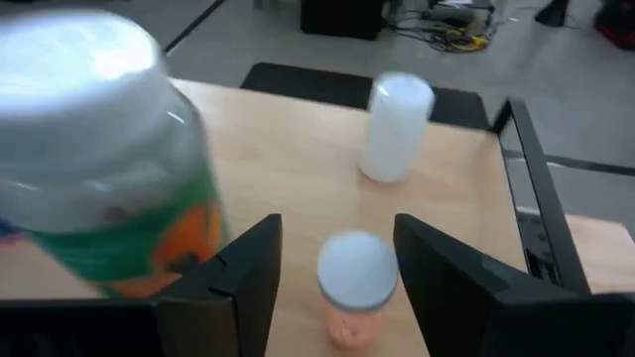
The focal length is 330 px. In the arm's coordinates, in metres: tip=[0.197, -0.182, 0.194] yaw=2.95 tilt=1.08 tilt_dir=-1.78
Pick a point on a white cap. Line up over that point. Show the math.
White cap: at (354, 297)
Spot straight below the gripper: (344, 246)
Gap right in the image ≈ 0.002 m
Gap up in the image ≈ -0.018 m
Image right, in the arm's axes = (cos(yaw), sin(yaw)) = (cos(2.95), sin(2.95)) = (-0.982, 0.190)
Image up, in the arm's axes = (-sin(yaw), cos(yaw)) = (-0.190, -0.982)
Move = gap right × image right + gap up × image up = 0.002 × (-0.982, 0.190) + (-0.018) × (-0.190, -0.982) = (0.001, 0.018) m
Goal = tip + move = (0.197, -0.182) + (0.001, 0.018) = (0.198, -0.164) m
Length of the move = √(0.001² + 0.018²) = 0.018 m
Lined up to begin with (within 0.02 m)? 0.018 < 0.02, so yes
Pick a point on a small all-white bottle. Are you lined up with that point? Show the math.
Small all-white bottle: at (394, 126)
Spot straight below the gripper: (344, 246)
Gap right in the image ≈ 0.033 m
Gap up in the image ≈ 0.080 m
Image right, in the arm's axes = (cos(yaw), sin(yaw)) = (cos(2.95), sin(2.95)) = (-0.982, 0.190)
Image up, in the arm's axes = (-sin(yaw), cos(yaw)) = (-0.190, -0.982)
Move = gap right × image right + gap up × image up = 0.033 × (-0.982, 0.190) + 0.080 × (-0.190, -0.982) = (-0.048, -0.072) m
Goal = tip + move = (0.197, -0.182) + (-0.048, -0.072) = (0.149, -0.254) m
Length of the move = √((-0.048)² + (-0.072)²) = 0.087 m
Lined up (within 0.02 m)? 0.087 ≥ 0.02, so no
